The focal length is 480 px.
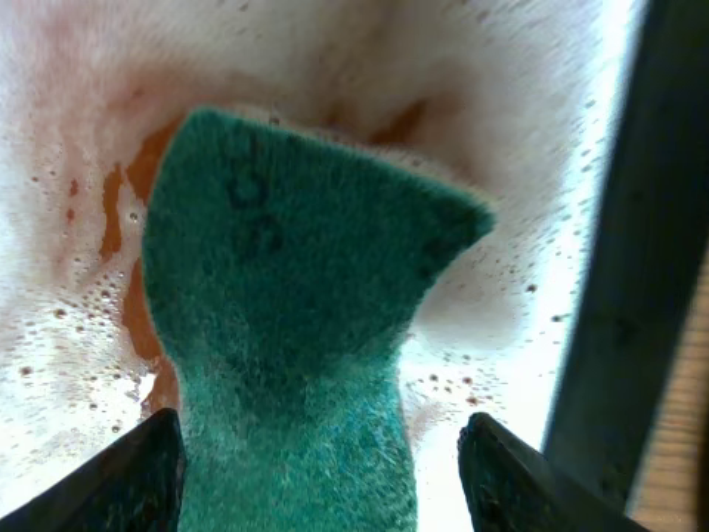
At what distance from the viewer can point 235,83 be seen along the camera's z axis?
0.117 meters

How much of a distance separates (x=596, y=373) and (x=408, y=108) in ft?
0.298

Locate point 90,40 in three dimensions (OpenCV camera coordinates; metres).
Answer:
(-0.065, -0.055, 0.113)

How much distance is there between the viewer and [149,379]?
125 mm

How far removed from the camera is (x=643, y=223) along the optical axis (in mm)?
130

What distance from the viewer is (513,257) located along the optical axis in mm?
130

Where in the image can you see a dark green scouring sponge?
(290, 296)

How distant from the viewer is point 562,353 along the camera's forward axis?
0.454ft

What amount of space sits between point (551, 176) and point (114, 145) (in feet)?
0.370

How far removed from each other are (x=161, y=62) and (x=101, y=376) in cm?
8.3

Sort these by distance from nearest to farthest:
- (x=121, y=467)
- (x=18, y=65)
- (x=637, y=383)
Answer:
1. (x=121, y=467)
2. (x=18, y=65)
3. (x=637, y=383)

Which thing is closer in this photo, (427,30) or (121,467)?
(121,467)

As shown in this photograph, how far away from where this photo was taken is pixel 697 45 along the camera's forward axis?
0.124 meters

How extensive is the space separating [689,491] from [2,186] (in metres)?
0.209

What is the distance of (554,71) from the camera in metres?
0.123

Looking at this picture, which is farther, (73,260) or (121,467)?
(73,260)

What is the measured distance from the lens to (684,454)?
0.470ft

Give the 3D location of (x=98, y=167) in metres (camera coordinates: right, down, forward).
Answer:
(-0.066, -0.025, 0.118)
